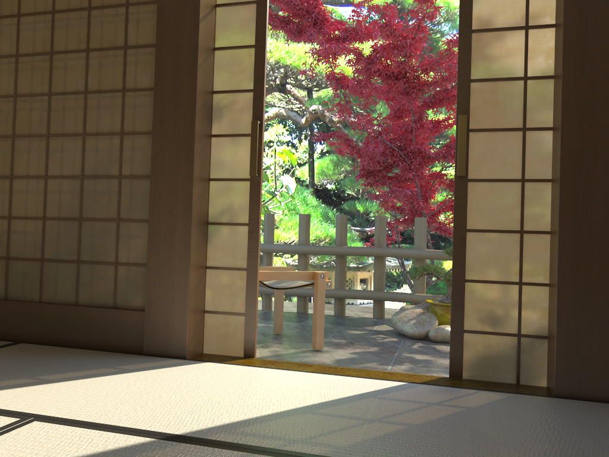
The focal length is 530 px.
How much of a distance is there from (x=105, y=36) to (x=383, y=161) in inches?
132

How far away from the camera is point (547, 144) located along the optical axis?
254cm

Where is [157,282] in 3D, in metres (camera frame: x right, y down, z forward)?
(-0.79, 0.29, 2.85)

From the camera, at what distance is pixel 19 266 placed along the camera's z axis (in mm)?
3201

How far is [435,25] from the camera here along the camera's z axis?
346 inches

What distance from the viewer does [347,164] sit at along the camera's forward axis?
8921 millimetres

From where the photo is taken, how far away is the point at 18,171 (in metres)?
3.23

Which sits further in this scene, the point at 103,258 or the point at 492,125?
the point at 103,258

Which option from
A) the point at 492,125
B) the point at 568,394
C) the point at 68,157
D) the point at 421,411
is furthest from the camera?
the point at 68,157

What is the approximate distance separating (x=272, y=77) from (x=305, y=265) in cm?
457

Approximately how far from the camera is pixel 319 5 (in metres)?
6.07

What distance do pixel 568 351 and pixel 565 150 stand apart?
880 mm

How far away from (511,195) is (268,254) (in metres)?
3.37

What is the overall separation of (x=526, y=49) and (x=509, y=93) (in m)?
0.22

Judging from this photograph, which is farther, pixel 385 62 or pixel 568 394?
pixel 385 62

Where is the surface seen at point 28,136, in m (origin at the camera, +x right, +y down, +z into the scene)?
(-1.67, -0.56, 3.20)

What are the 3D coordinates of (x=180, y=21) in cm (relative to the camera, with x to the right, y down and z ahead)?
(-67, -112, 286)

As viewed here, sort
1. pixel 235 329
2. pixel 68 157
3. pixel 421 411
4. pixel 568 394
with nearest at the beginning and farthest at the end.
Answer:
pixel 421 411 < pixel 568 394 < pixel 235 329 < pixel 68 157

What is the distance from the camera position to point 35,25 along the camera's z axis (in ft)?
10.6

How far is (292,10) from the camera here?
6.13 meters

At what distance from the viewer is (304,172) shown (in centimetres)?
893

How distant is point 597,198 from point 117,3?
2.76m

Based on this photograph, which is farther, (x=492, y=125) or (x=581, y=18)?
(x=492, y=125)
